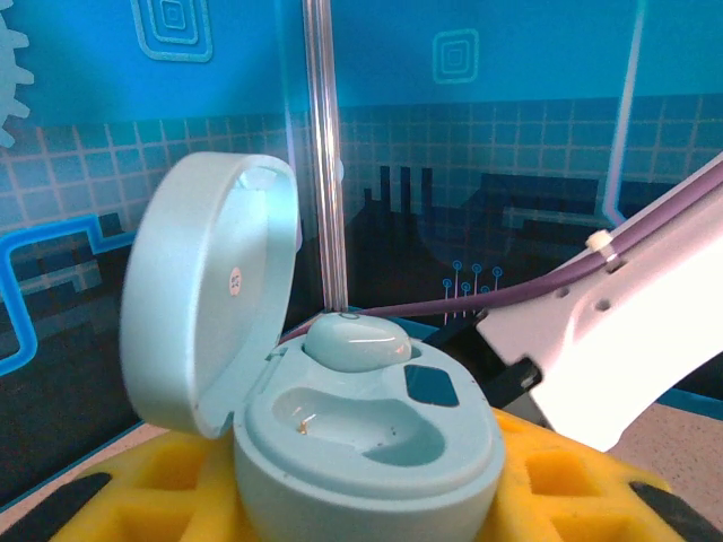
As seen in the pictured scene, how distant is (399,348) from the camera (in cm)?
7.9

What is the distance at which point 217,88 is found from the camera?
659mm

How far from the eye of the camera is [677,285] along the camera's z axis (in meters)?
0.16

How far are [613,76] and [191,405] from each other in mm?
686

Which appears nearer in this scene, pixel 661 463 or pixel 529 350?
pixel 529 350

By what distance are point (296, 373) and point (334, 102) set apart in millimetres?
817

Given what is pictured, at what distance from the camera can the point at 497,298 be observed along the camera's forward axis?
0.670 ft

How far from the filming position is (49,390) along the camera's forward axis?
532 mm

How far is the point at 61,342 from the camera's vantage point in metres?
0.54

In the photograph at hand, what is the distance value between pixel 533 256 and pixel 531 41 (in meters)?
0.32

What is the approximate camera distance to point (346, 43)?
2.533 feet

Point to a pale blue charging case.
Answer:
(373, 452)

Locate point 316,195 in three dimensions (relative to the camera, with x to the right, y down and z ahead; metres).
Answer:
(-0.089, -0.148, 0.878)

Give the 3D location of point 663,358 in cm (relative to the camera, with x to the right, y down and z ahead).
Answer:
(11.4, 3.3, 16.5)

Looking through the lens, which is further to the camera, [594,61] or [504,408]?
[594,61]

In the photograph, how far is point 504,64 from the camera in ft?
2.11

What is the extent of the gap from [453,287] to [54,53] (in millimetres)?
664

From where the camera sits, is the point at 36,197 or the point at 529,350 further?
the point at 36,197
